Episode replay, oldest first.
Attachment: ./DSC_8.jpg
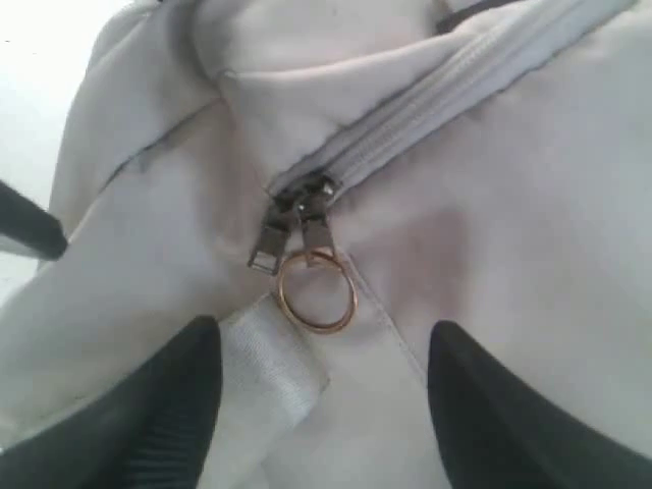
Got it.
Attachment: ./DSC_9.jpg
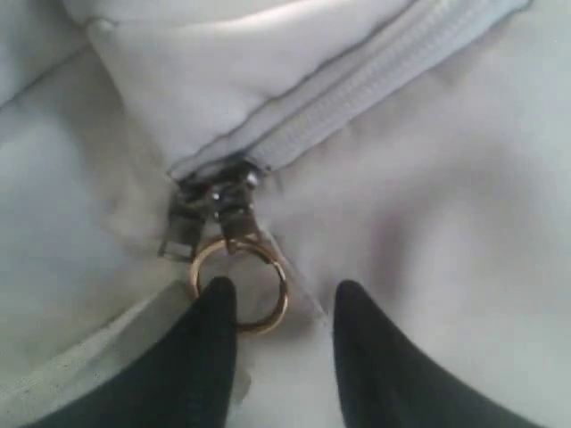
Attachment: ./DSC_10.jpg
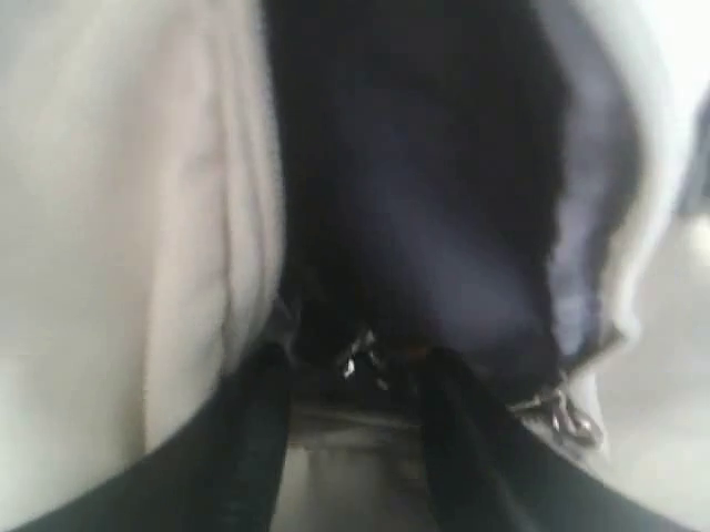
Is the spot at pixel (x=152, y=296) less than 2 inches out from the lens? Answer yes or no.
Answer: No
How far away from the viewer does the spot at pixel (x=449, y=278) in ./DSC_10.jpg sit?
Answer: 4.5 inches
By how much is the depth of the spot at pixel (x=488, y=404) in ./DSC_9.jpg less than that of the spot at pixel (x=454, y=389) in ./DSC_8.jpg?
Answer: 1.3 inches
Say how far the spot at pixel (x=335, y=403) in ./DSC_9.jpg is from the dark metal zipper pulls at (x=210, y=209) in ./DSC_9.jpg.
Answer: 2.9 inches
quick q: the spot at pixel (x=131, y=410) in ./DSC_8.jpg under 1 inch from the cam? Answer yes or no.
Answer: No
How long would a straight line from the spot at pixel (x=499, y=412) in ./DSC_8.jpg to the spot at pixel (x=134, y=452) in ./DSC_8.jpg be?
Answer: 2.1 inches
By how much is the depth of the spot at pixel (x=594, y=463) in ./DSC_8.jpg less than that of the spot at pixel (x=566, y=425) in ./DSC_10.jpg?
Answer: 2.4 inches
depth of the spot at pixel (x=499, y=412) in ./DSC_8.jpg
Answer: 3.1 inches
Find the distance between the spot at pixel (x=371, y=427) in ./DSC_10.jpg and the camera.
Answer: 4.7 inches
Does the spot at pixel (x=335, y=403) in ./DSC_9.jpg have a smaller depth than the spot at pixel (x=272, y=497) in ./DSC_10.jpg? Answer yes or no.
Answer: No
